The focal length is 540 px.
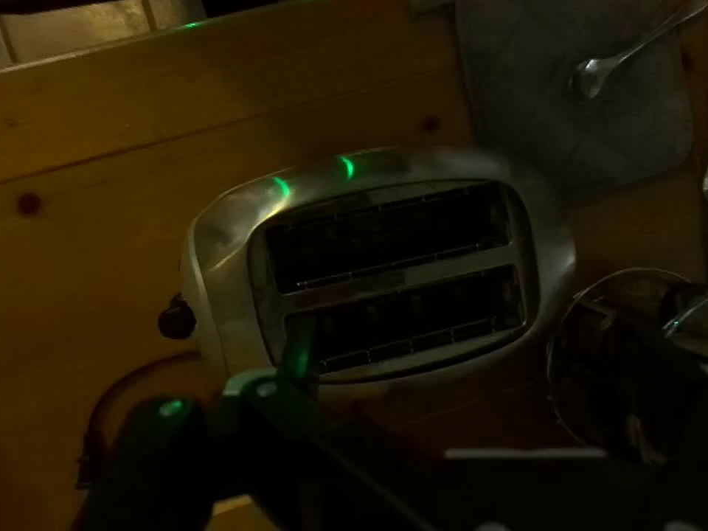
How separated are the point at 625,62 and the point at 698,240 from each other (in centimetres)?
18.8

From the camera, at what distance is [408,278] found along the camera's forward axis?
31.5 centimetres

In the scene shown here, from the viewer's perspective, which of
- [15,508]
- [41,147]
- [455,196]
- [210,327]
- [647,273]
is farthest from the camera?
[647,273]

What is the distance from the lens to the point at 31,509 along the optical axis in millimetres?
471

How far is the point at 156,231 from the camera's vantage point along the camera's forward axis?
1.505 feet

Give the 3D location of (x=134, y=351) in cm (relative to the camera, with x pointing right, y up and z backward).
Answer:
(-18.9, -7.4, -46.8)

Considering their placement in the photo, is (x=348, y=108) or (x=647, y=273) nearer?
(x=348, y=108)

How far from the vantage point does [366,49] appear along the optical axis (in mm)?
465

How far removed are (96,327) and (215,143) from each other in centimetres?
18.6

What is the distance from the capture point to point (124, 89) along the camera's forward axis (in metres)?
0.442

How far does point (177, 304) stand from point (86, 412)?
221 millimetres

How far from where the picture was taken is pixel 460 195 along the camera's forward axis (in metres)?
0.320

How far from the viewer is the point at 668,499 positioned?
7.4 centimetres

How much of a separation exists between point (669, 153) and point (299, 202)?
40.2 centimetres

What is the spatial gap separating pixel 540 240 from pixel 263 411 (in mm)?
251

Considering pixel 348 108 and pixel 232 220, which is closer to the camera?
pixel 232 220

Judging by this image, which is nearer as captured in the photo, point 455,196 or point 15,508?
point 455,196

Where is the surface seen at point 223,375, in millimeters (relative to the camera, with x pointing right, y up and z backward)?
(-75, -64, -315)

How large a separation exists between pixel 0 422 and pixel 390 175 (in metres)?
0.397

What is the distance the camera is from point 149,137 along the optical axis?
449 mm

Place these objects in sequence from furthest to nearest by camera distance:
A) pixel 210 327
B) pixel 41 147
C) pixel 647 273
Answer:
1. pixel 647 273
2. pixel 41 147
3. pixel 210 327

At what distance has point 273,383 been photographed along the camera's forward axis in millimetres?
119

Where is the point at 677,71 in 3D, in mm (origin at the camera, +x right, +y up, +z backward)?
(303, 182, -504)
